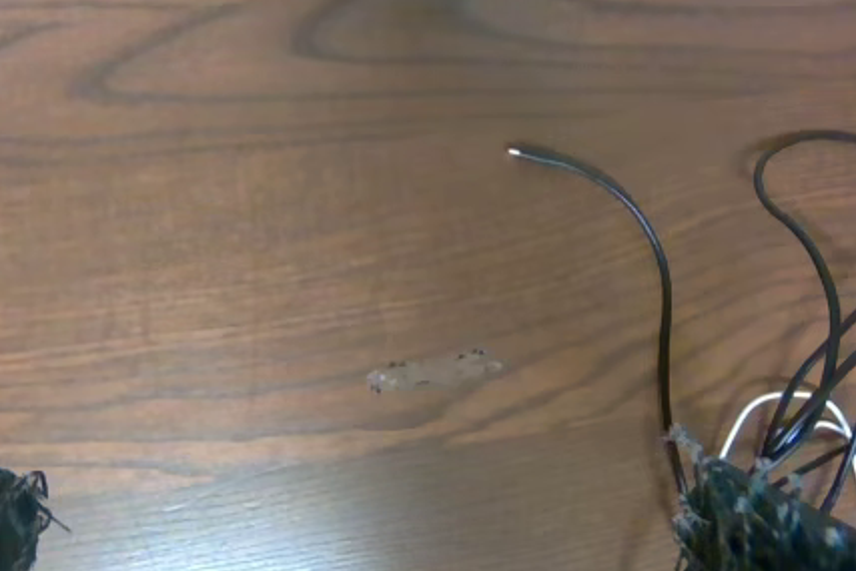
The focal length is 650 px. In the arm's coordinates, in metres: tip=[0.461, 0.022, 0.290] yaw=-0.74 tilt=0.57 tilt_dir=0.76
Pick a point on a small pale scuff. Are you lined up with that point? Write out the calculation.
Small pale scuff: pixel (452, 371)
Where the gripper would land: (322, 426)
Gap right in the picture ≈ 0.078 m
Gap up in the picture ≈ 0.033 m
Picture right, in the arm's axes = (cos(yaw), sin(yaw)) = (cos(-0.74), sin(-0.74)) = (0.738, -0.674)
Picture up, in the arm's axes = (-sin(yaw), cos(yaw)) = (0.674, 0.738)
Move = gap right · picture right + gap up · picture up = 0.078 · (0.738, -0.674) + 0.033 · (0.674, 0.738) = (0.080, -0.028) m
New position = tip + move = (0.461, 0.022) + (0.080, -0.028) = (0.541, -0.006) m
Length of the move = √(0.080² + (-0.028)²) = 0.085 m
Lined up (within 0.02 m)? 0.085 ≥ 0.02, so no
